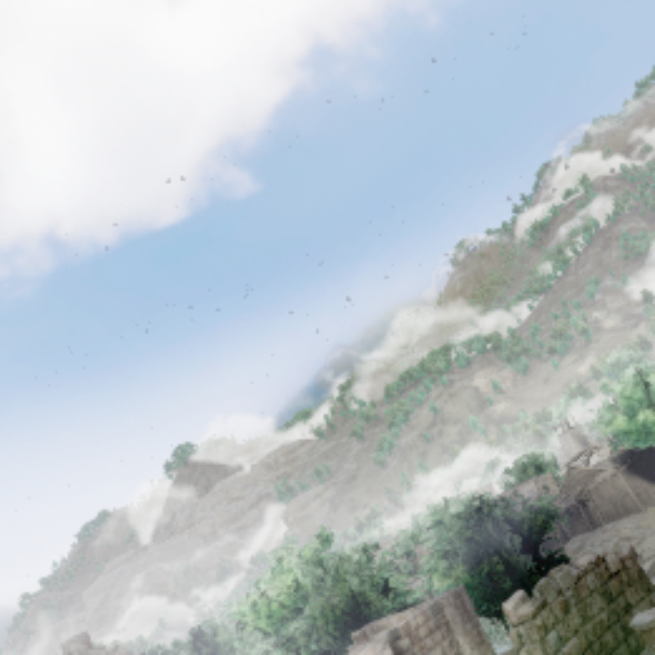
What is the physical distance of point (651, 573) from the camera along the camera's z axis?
5904 cm

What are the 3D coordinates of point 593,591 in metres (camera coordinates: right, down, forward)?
(5.89, 5.87, 16.56)

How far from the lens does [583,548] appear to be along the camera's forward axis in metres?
72.8

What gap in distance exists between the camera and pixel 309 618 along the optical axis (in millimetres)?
37978

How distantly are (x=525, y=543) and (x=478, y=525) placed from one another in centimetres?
254

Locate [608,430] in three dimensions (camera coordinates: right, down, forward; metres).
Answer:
(27.95, 10.51, 75.56)

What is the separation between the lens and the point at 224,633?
6866 centimetres

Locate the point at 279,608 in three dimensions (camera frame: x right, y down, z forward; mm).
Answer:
(-2815, 18350, 50743)

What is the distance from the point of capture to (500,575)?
36738 millimetres

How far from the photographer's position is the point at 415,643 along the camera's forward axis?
28458mm

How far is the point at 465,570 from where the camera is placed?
36.7 m

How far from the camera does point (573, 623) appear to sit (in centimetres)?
1569

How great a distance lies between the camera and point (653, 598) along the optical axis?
58.4ft
